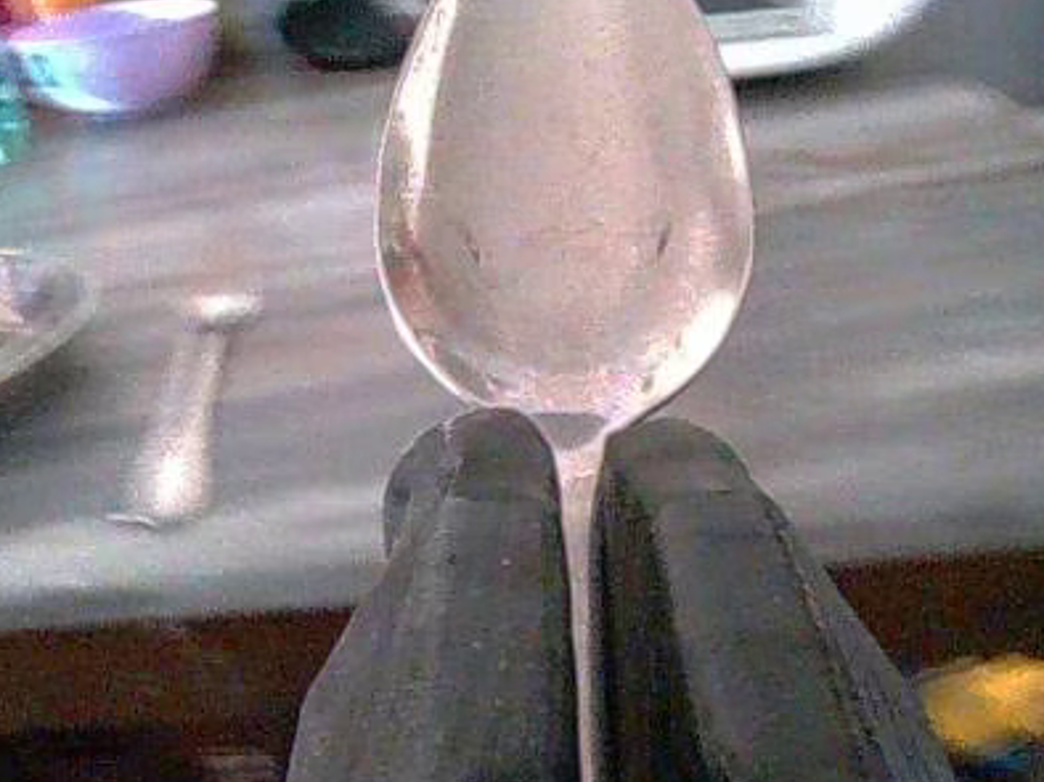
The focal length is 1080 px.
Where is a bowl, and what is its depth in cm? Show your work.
Pixel: (117, 56)
Edge pixels: (22, 78), (217, 39)
Size in the image = √((217 − 22)² + (78 − 39)²) = 199 px
Physical size ≈ 13.1 cm
Distance from the camera = focal length × physical size / size in the image = 1080 × 13.1 / 199 = 71.1 cm
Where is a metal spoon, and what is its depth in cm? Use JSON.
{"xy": [170, 483], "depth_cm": 31.6}
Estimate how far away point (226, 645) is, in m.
0.293
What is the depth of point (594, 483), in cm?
10.0
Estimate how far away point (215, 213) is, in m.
0.534
